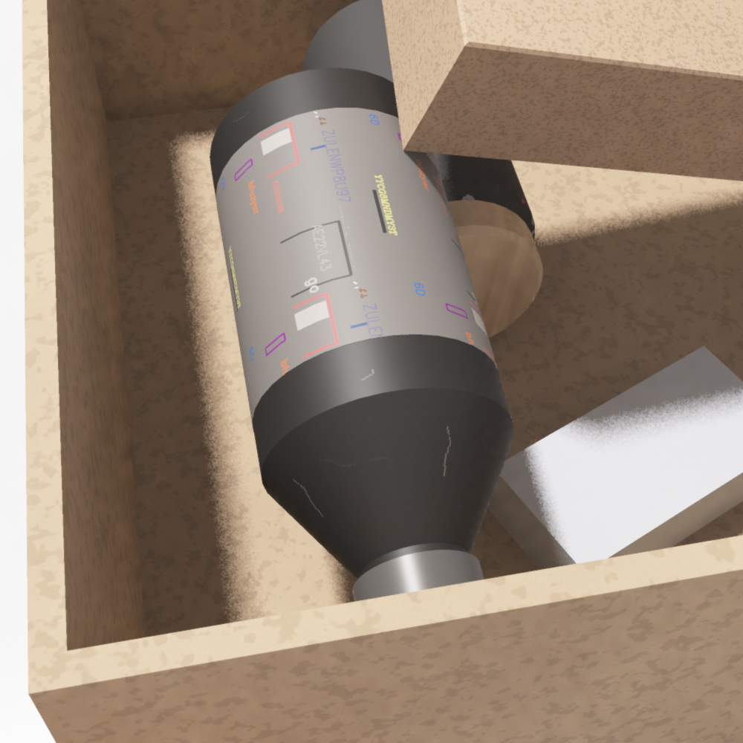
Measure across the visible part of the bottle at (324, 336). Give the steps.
Physical size ≈ 6.0 cm
Endpoints: (240, 351), (479, 310)
Size in pixels = √((479 − 240)² + (351 − 310)²) = 242 px
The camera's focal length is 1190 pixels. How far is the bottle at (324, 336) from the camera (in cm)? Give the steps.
Depth = focal length × physical size / size in pixels = 1190 × 6.0 / 242 = 29.5 cm
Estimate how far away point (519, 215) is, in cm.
37.6
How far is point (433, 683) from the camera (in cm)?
23.2
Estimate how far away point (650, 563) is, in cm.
21.8
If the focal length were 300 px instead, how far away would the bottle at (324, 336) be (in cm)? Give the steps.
Depth = focal length × physical size / size in pixels = 300 × 6.0 / 242 = 7.4 cm
